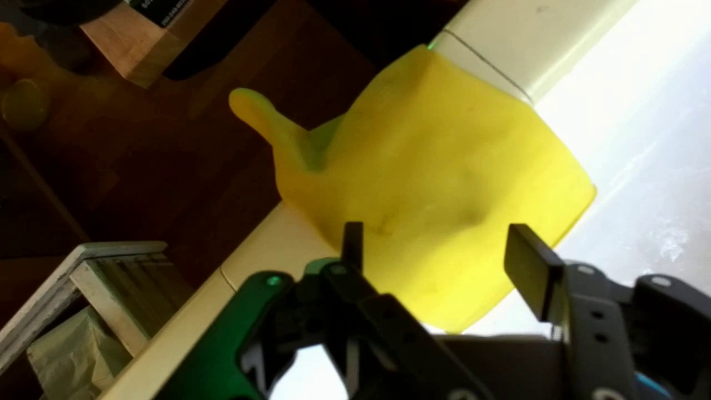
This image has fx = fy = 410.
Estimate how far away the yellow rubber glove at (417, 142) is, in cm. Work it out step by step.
True size ≈ 9.5 cm
Endpoints: (326, 240), (478, 79)
Size in the image = √((478 − 326)² + (240 − 79)²) = 221 px
Depth = focal length × true size ÷ size in the image = 410 × 9.5 ÷ 221 = 17.6 cm
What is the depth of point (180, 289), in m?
0.413
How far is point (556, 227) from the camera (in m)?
0.201
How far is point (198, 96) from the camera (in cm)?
119.5
